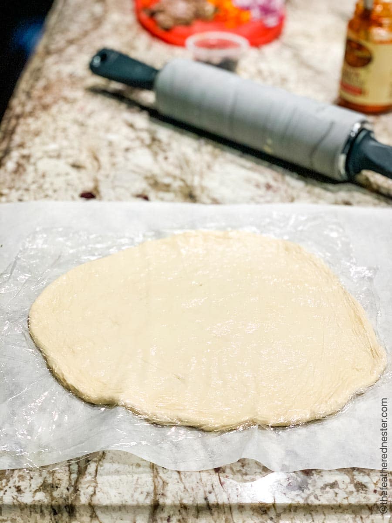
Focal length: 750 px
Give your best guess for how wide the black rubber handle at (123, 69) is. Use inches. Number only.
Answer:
1.2
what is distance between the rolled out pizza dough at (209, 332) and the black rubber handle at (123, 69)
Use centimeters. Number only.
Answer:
37.6
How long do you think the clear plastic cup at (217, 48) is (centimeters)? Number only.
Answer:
7.7
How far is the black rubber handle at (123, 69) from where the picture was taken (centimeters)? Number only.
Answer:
87.1
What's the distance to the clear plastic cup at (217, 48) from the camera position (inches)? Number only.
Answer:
37.6
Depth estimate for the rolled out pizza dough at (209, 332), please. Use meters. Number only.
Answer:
0.647
